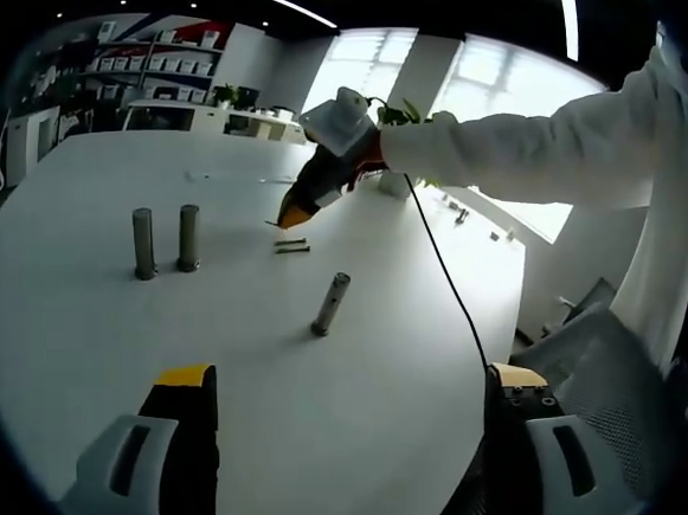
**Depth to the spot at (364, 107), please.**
About 23.6cm.

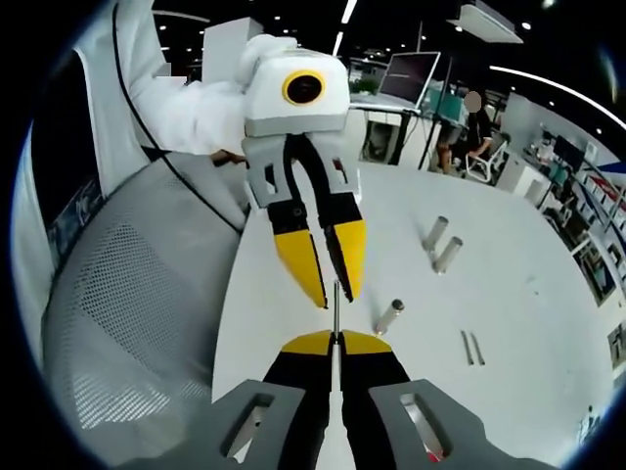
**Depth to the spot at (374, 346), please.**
About 8.8cm.

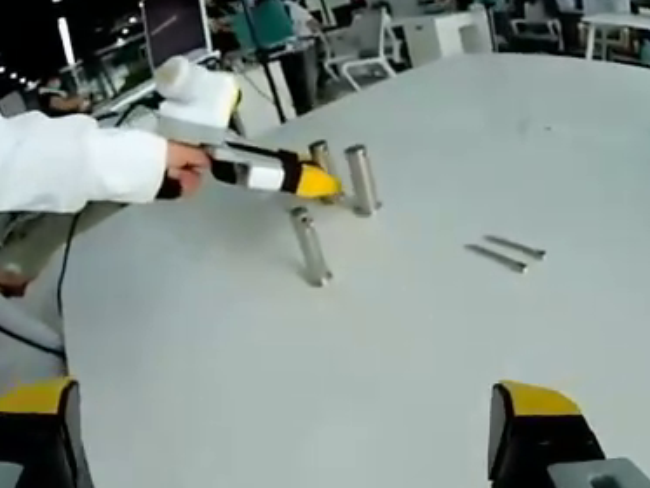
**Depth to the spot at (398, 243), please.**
About 30.1cm.

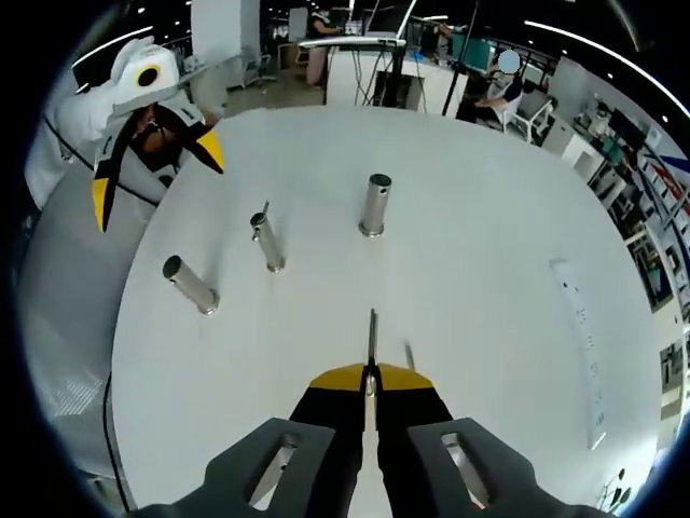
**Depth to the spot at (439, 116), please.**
About 46.7cm.

